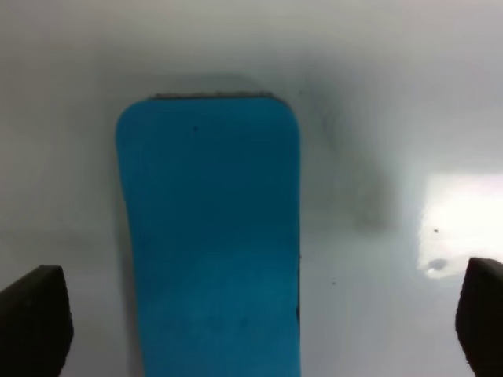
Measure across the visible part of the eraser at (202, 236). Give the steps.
Real span: about 5.0 cm
Opposite edges: (130, 236), (299, 236)
Span in pixels = 299 - 130 = 169 px
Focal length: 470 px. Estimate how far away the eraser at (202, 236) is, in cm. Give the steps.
Distance from the camera = focal length * real span / span in pixels = 470 * 5.0 / 169 = 13.9 cm
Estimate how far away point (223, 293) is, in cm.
14.5
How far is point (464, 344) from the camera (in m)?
0.120
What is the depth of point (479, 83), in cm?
12.8
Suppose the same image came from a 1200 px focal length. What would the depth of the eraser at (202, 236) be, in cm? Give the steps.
Distance from the camera = focal length * real span / span in pixels = 1200 * 5.0 / 169 = 35.5 cm
